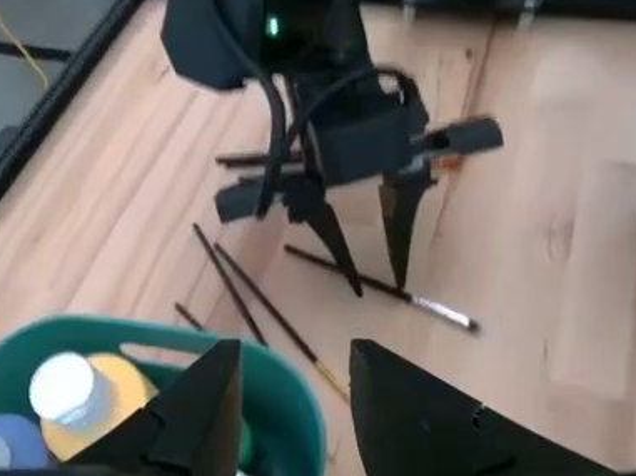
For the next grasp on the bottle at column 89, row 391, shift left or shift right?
I'd say left.
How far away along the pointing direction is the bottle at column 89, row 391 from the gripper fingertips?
Estimated 3 in.
